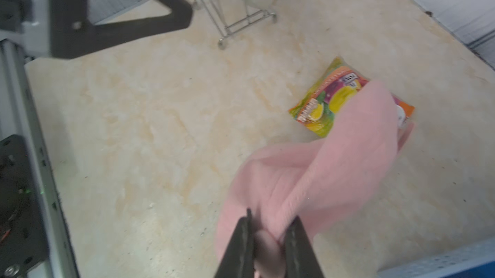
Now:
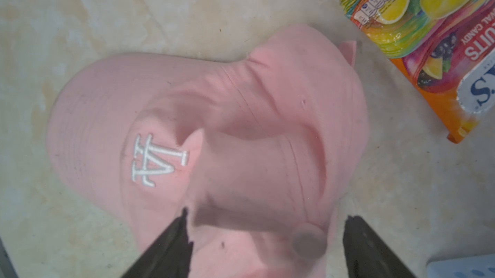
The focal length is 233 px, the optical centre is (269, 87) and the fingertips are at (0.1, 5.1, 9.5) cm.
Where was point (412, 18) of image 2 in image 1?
[326, 116]
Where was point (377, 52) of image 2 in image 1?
[315, 135]
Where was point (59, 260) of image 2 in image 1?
out of view
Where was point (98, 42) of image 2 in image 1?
[158, 151]
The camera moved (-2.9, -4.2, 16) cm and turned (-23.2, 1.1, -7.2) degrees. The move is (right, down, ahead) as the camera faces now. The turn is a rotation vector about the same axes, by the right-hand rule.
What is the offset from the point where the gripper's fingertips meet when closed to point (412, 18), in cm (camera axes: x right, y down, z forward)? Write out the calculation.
Same point in image 1: (326, 116)
Lens distortion: small
With the camera's turn undone = (326, 116) rotated by (23.2, -1.1, 7.2) degrees = (325, 27)
Shift in x = 325 − 412 = -87 px
Pixels from centre = 325 − 269 = 56 px
Depth = (focal length × move right − pixels from centre × move ahead) / shift = (233 × (-2.9) − 56 × 16) / (-87) = (-675.7 − 896) / (-87) = -1571.7 / (-87) = 18.1 cm
Right of the camera ≈ 11.2 cm
Down from the camera ≈ -5.0 cm
Offset = (right, down, depth) − fingertips = (11.2, -5.0, 18.1) − (0.1, 5.1, 9.5) = (11.1, -10.1, 8.6) cm
Would the fingertips close on that exact spot? no
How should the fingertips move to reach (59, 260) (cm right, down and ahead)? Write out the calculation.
Same point in image 1: out of view, so can't triangulate
Depth ≈ 20.7 cm
Right of the camera ≈ -18.7 cm
Down from the camera ≈ 14.3 cm
Offset = (right, down, depth) − fingertips = (-18.7, 14.3, 20.7) − (0.1, 5.1, 9.5) = (-18.8, 9.2, 11.2) cm
Would the fingertips close on that exact spot? no
